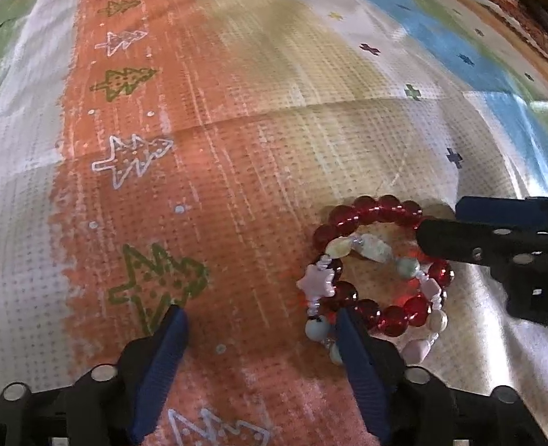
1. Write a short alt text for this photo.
A gripper reaches towards red and pale beaded loops on a colourful cloth printed with stars and trees.
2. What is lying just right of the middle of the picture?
Beaded bracelets
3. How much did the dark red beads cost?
Can't tell from a photo
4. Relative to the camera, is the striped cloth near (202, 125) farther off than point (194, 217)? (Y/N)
Y
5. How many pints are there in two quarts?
Four pints
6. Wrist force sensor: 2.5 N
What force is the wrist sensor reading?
2.5 N
